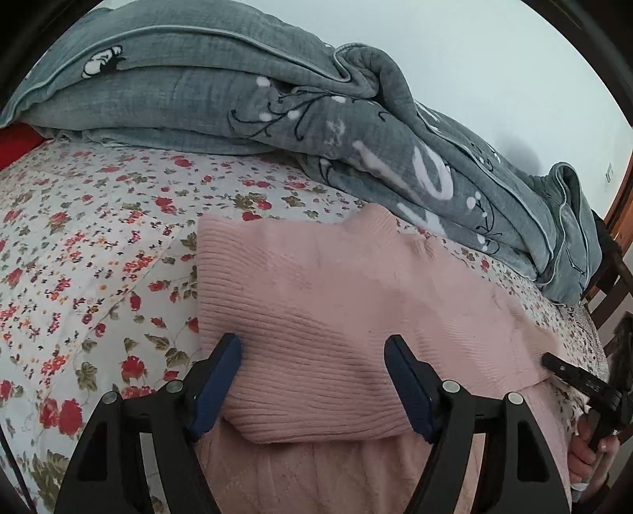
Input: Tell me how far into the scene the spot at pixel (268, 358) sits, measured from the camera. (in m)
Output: ~0.110 m
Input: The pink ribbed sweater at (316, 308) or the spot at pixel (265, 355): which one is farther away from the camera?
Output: the pink ribbed sweater at (316, 308)
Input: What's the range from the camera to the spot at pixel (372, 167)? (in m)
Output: ~0.297 m
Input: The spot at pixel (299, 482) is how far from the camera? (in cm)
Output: ~7.7 cm
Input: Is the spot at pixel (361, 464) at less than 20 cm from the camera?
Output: yep
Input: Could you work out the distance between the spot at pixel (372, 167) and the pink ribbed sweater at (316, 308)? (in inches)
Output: ~9.5 in
